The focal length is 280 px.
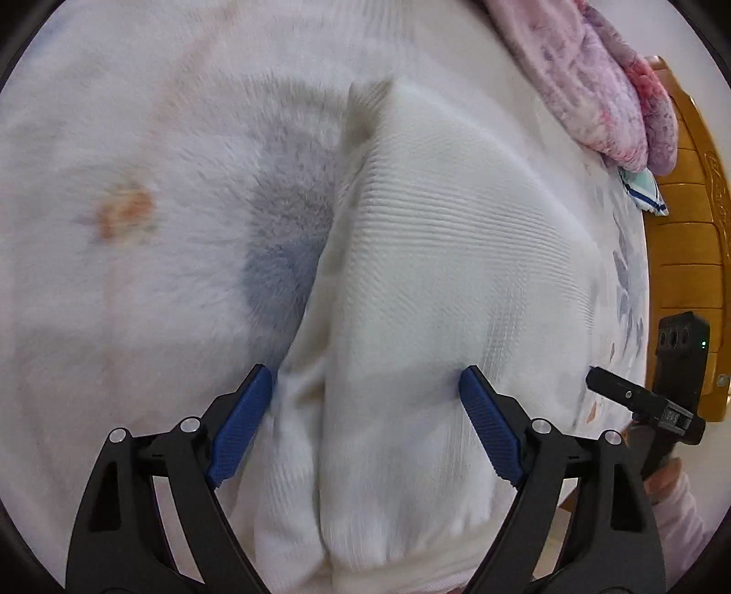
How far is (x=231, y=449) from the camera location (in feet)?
0.22

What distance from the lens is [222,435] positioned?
0.216 ft

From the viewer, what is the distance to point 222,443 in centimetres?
6.4

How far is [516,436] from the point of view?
0.221 feet

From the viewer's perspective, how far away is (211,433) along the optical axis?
66 mm

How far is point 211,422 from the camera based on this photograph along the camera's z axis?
0.07 m
